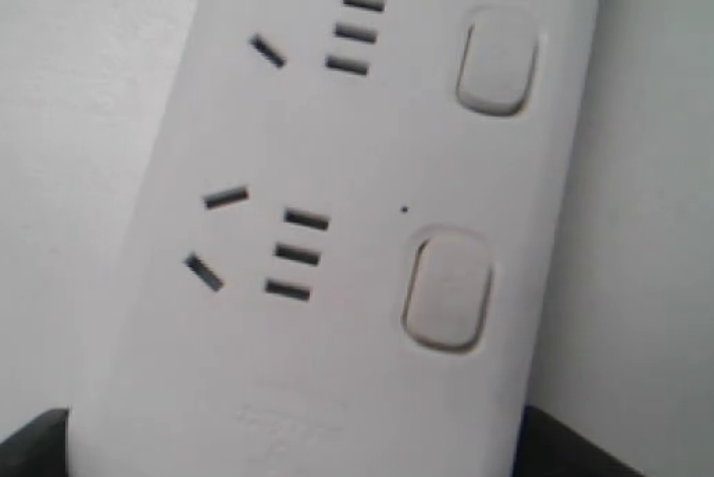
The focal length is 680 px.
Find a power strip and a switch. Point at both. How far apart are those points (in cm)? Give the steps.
Power strip: pixel (302, 409), depth ≈ 10.5 cm
Switch: pixel (502, 47), depth ≈ 12.1 cm
Offset in the image plane ≈ 7.1 cm
Depth offset = 12.1 - 10.5 = 1.6 cm
Total distance = √(offset in the image plane² + depth offset²) = √(7.1² + 1.6²) = 7.3 cm
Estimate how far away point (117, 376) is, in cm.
10.7
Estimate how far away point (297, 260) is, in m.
0.112
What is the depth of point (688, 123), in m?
0.147
